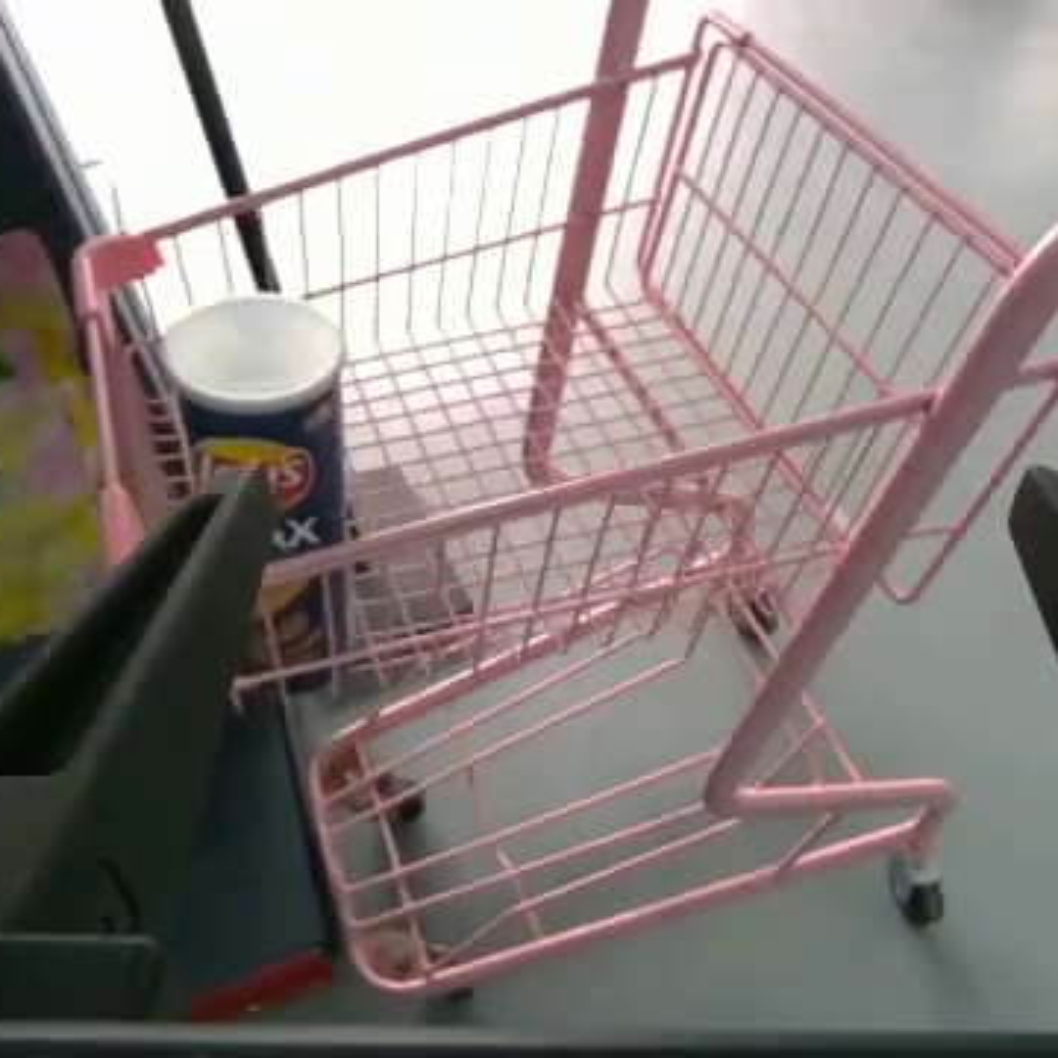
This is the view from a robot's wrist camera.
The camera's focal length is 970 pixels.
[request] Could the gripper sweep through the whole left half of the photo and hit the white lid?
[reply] Yes.
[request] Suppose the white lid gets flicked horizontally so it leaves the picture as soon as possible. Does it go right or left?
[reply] Left.
